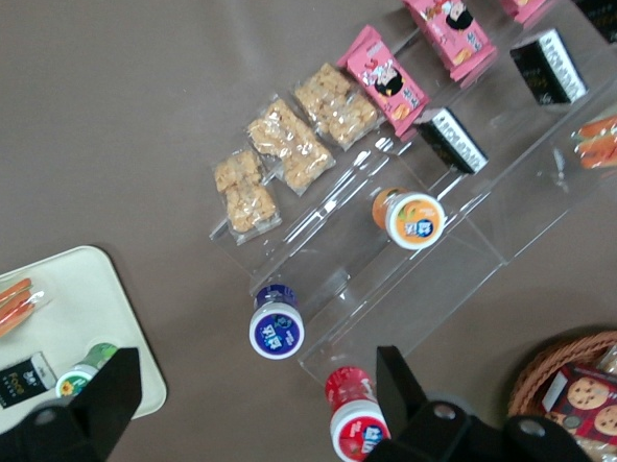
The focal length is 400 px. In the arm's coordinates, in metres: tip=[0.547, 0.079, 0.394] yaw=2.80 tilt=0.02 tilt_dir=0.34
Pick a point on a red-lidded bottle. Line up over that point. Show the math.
Red-lidded bottle: pixel (358, 419)
Spot straight below the gripper: (285, 210)
Offset right in the picture ~ 0.065 m
Offset up in the picture ~ -0.157 m
Picture right, in the arm's axes = (cos(yaw), sin(yaw)) = (cos(2.80), sin(2.80)) = (-0.942, 0.335)
Picture up, in the arm's axes = (-sin(yaw), cos(yaw)) = (-0.335, -0.942)
Move = offset right * picture right + offset up * picture up = 0.065 * (-0.942, 0.335) + (-0.157) * (-0.335, -0.942) = (-0.009, 0.170) m
Target = tip + move = (0.547, 0.079) + (-0.009, 0.170) = (0.538, 0.249) m
Distance to move = sqrt((-0.009)**2 + 0.170**2) = 0.170 m
Lined up already (within 0.02 m)? 0.170 >= 0.02, so no
